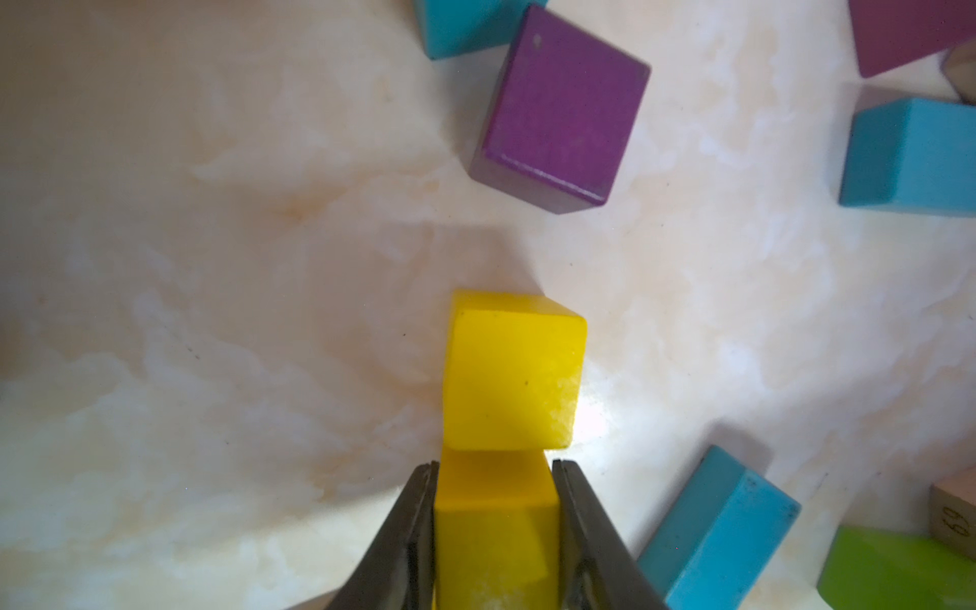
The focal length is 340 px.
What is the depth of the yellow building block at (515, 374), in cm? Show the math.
Actual size ≈ 3.1 cm
Edge pixels: (445, 367), (579, 381)
Size in pixels = sqrt((579 - 445)^2 + (381 - 367)^2) = 135 px
Distance from the camera = focal length * actual size / size in pixels = 340 * 3.1 / 135 = 7.8 cm
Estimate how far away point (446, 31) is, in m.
0.079
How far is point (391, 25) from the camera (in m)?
0.089
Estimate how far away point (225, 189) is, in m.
0.087
